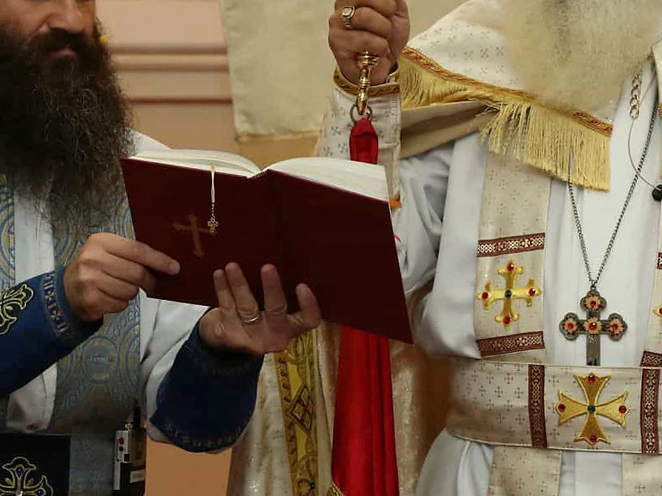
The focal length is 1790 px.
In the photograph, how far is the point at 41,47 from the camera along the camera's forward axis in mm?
2930

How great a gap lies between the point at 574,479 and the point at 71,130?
1019 mm

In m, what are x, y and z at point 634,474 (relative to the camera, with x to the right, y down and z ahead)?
(0.50, 0.38, 2.99)

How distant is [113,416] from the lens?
114 inches

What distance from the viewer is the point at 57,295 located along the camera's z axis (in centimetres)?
261

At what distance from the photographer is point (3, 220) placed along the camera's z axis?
9.47 feet

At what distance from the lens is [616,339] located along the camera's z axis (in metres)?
3.03

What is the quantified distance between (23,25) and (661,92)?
1.12 meters

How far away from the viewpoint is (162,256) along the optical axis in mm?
2570

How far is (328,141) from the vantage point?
3.04 metres

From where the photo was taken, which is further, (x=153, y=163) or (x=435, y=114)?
(x=435, y=114)

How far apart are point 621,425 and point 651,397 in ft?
0.23

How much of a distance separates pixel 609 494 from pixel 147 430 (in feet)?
2.54

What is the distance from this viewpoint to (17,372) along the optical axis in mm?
2615

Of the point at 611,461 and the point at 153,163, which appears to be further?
the point at 611,461

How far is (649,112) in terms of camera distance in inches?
126

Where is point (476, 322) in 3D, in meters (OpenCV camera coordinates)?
(0.25, 0.13, 3.10)

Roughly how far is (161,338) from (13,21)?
58 cm

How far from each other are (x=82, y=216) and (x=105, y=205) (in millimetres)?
47

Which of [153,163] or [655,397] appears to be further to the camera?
[655,397]

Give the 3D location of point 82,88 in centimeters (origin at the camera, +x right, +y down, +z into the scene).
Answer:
(-41, -27, 297)
